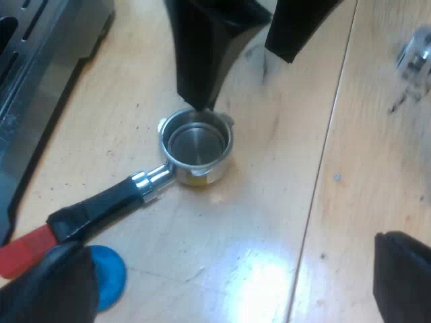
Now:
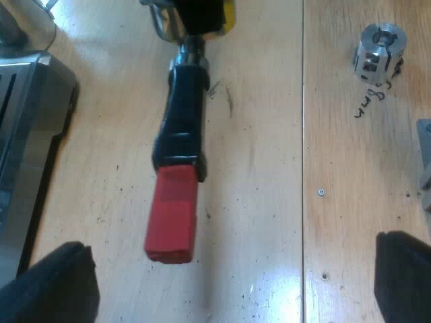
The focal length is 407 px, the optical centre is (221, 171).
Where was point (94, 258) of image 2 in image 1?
[97, 188]
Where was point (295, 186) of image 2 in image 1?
[312, 165]
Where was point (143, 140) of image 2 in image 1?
[169, 84]
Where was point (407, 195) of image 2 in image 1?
[421, 198]
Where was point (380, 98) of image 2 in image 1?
[417, 98]
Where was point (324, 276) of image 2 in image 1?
[322, 257]
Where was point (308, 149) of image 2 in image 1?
[333, 131]
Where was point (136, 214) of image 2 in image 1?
[148, 155]
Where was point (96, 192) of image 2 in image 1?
[112, 125]
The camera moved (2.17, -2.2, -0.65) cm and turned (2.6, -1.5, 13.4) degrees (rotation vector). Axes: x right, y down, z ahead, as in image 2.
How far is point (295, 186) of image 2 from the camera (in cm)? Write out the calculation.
Match in image 1: (312, 165)
Lens distortion: small
Without the rotation = (312, 165) rotated by (-2.6, 1.5, -13.4) degrees = (321, 161)
Shift in x = 321 - 295 = 26 px
Pixels from centre = 321 - 221 = 100 px
Depth = (focal length × move right - pixels from centre × move ahead) / shift = (407 × 2.17 - 100 × (-0.65)) / 26 = (883.19 - (-65)) / 26 = 948.19 / 26 = 36.5 cm
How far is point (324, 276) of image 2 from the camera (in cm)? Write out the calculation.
Match in image 1: (322, 257)
Lens distortion: small
Without the rotation = (322, 257) rotated by (-2.6, 1.5, -13.4) degrees = (354, 249)
Shift in x = 354 - 324 = 30 px
Pixels from centre = 354 - 221 = 133 px
Depth = (focal length × move right - pixels from centre × move ahead) / shift = (407 × 2.17 - 133 × (-0.65)) / 30 = (883.19 - (-86.45)) / 30 = 969.64 / 30 = 32.3 cm
